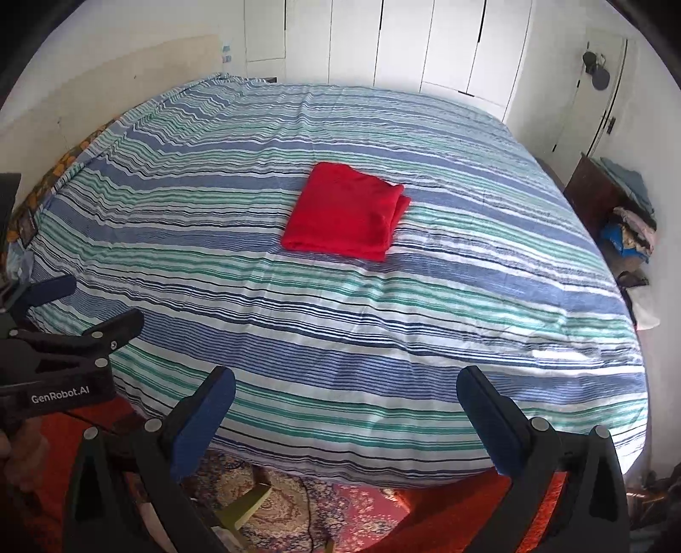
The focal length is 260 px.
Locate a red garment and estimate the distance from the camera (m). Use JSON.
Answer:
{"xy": [346, 213], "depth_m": 0.436}

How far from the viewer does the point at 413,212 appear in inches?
19.25

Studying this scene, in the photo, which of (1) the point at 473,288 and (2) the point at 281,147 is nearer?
(1) the point at 473,288

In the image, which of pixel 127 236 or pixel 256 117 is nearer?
pixel 127 236

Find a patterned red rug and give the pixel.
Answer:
(298, 519)

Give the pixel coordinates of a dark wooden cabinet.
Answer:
(596, 200)

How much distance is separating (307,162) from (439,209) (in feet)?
1.14

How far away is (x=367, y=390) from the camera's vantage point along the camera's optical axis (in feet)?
0.95

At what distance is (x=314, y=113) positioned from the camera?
859mm

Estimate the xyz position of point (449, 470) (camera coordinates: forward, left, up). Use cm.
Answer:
(22.9, -12.3, -20.7)

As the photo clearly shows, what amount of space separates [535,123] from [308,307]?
260.3 centimetres

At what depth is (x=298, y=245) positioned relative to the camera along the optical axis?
0.43 meters

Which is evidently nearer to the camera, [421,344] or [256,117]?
[421,344]

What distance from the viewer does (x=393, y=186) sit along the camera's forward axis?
1.626 feet

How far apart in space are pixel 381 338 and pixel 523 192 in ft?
2.06

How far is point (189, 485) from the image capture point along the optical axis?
20.24 inches

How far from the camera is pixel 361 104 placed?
939 millimetres

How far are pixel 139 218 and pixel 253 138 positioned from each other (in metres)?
0.44

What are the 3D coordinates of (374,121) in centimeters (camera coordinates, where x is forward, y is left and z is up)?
(79.4, -11.4, 60.8)

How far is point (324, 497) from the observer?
0.56 meters
